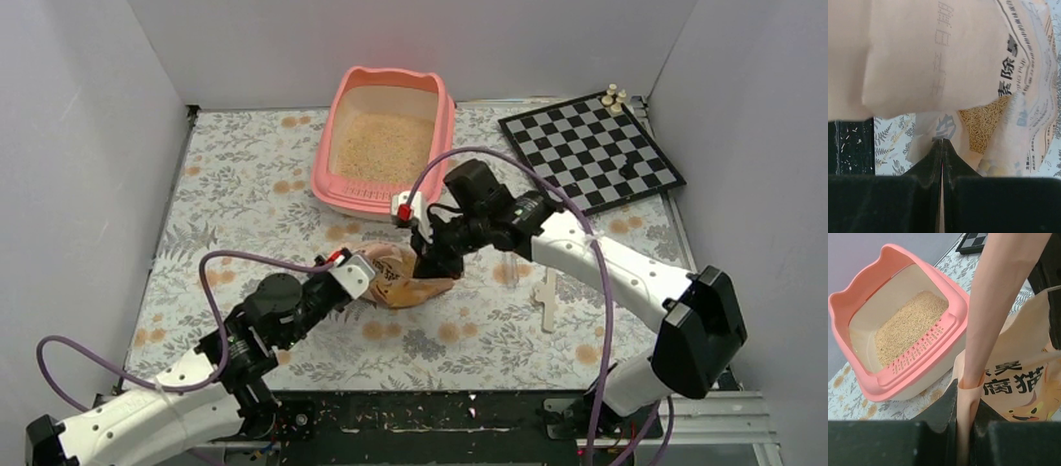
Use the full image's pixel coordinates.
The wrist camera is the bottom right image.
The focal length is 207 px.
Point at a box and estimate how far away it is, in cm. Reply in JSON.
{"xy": [853, 296], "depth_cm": 53.5}
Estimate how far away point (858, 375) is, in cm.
39.4
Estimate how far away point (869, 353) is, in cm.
53.8
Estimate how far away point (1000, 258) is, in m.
0.066
